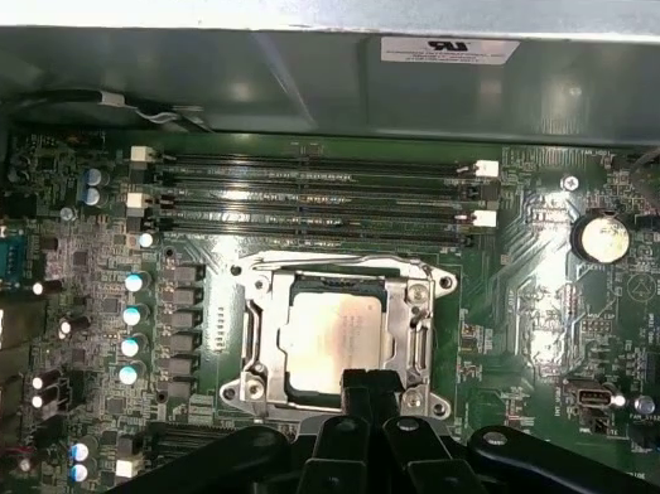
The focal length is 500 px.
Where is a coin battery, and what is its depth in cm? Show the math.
Pixel: (600, 236)
Opposite edges: (596, 262), (604, 214)
Span in the image = sqrt((604 - 596)**2 + (262 - 214)**2) = 49 px
Real span ~ 2.1 cm
Depth = focal length * real span / span in the image = 500 * 2.1 / 49 = 21.4 cm
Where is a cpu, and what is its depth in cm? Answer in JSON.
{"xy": [331, 334], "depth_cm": 21.9}
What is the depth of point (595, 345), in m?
0.220
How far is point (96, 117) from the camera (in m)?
0.219
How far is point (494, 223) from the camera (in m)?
0.207
